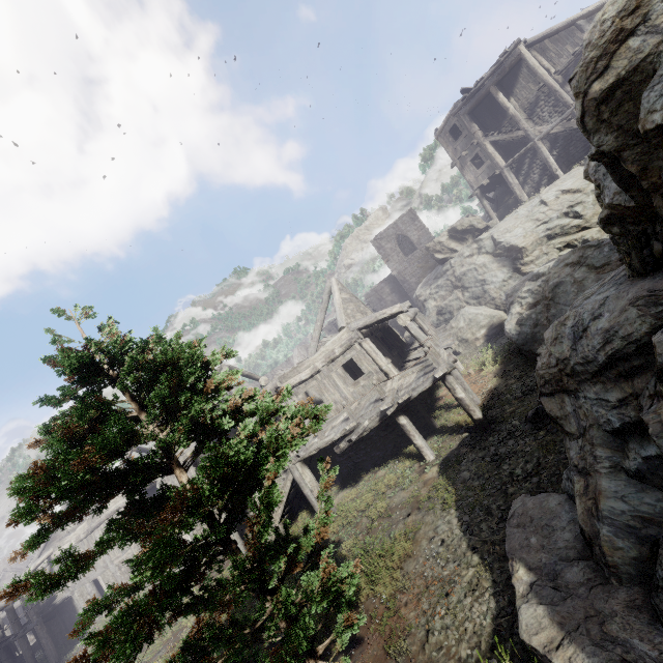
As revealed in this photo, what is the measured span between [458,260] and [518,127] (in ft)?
35.7

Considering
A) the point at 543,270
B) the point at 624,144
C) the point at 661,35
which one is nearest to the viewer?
the point at 661,35

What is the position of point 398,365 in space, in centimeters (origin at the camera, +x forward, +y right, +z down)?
(1667, 336, 169)

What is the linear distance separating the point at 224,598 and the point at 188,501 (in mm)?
1443

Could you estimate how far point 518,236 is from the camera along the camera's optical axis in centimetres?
1911

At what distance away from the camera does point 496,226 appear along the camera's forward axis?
2114 centimetres

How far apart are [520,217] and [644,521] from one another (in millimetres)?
20232

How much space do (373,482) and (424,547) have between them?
5179 millimetres

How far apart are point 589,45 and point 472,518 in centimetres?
873

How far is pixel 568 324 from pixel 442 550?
5.67m

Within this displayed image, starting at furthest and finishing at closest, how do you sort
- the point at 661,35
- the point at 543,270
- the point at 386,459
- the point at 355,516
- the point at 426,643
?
the point at 386,459
the point at 543,270
the point at 355,516
the point at 426,643
the point at 661,35

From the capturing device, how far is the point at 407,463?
41.0 ft

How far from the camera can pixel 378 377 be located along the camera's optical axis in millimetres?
14430

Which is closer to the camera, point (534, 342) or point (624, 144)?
point (624, 144)

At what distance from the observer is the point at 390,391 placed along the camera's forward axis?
1270 centimetres

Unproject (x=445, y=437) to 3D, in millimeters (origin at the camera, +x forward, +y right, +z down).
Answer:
(12312, 4252, 3944)

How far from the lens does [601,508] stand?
4.48 metres

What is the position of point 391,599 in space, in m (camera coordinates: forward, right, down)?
(7.19, 1.29, 5.81)

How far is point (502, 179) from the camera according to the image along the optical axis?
27.0 m

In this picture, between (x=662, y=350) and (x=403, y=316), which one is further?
(x=403, y=316)

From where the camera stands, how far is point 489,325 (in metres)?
19.8

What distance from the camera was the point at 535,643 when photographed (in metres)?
4.01

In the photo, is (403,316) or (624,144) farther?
(403,316)
